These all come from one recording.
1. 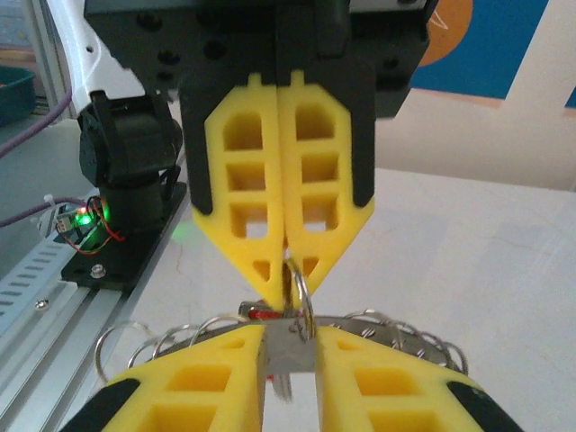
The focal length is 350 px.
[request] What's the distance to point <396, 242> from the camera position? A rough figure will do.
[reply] 44 cm
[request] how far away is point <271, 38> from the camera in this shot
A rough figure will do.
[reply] 9 cm
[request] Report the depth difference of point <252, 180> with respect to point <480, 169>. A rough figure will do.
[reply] -59 cm
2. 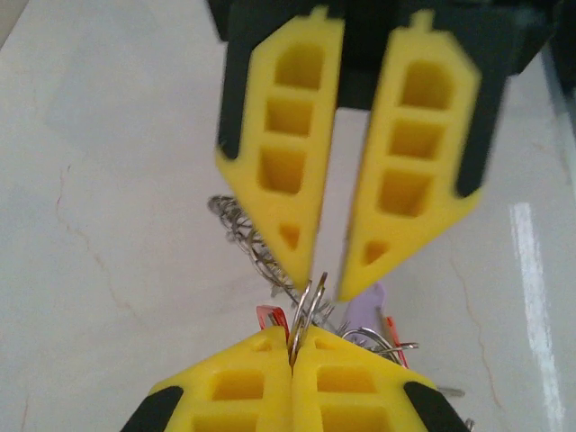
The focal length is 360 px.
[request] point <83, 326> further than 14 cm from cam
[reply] Yes
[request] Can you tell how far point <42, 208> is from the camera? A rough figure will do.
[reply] 38 cm
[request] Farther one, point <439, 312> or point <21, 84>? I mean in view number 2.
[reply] Point <21, 84>
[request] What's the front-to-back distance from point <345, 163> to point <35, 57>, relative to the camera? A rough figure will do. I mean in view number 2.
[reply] 20 cm
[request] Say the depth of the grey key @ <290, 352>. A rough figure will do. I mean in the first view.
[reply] 10 cm
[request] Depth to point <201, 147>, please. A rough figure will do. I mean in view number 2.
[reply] 36 cm
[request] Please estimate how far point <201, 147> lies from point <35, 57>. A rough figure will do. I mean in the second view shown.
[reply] 36 cm
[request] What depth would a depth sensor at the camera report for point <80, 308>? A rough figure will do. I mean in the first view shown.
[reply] 31 cm
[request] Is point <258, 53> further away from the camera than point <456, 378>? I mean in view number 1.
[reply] Yes
